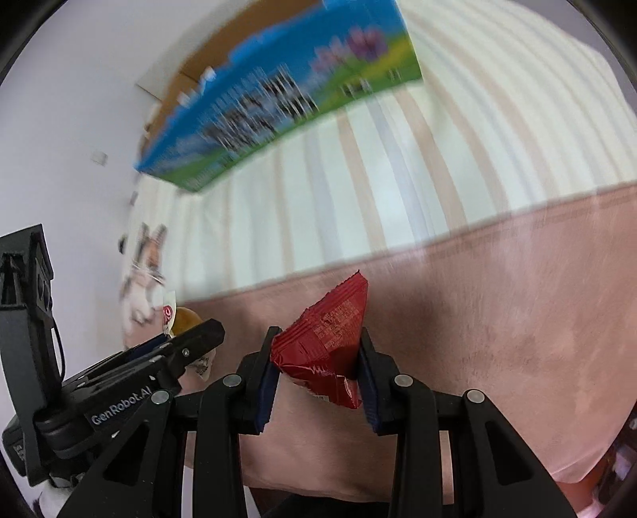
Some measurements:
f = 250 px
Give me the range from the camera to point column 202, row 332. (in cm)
roughly 14.7 centimeters

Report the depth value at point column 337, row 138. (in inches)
roughly 8.2 inches

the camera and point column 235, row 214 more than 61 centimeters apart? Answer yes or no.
no

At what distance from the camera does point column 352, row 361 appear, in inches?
roughly 3.8 inches

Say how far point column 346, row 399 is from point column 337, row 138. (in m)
roughly 0.211 meters

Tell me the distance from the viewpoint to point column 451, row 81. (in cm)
roughly 14.5 centimeters

